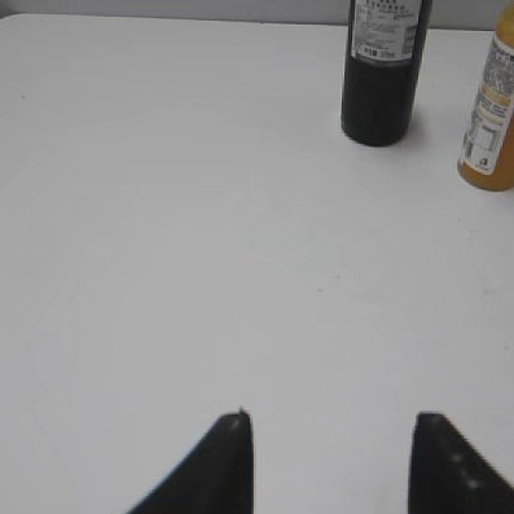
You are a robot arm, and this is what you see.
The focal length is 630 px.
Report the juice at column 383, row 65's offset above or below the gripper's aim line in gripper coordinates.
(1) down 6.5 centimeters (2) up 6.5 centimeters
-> (2)
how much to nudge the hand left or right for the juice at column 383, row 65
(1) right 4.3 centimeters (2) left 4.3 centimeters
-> (1)
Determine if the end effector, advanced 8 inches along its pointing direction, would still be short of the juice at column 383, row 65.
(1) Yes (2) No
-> (1)
